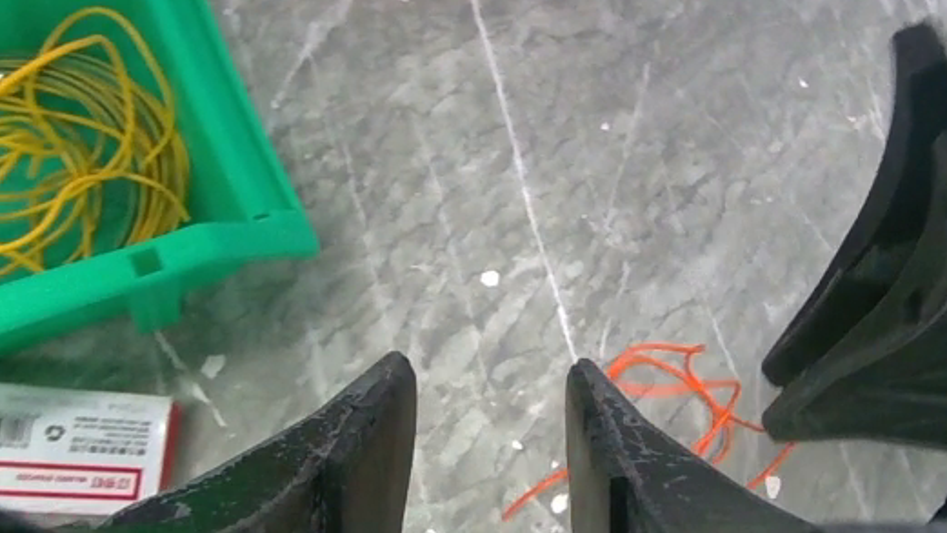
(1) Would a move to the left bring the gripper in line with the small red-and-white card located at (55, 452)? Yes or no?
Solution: yes
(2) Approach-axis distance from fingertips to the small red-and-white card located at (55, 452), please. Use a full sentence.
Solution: The approach-axis offset between the TCP and the small red-and-white card located at (55, 452) is 3 cm.
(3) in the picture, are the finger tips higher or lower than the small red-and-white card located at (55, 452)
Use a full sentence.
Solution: The finger tips are higher in the picture.
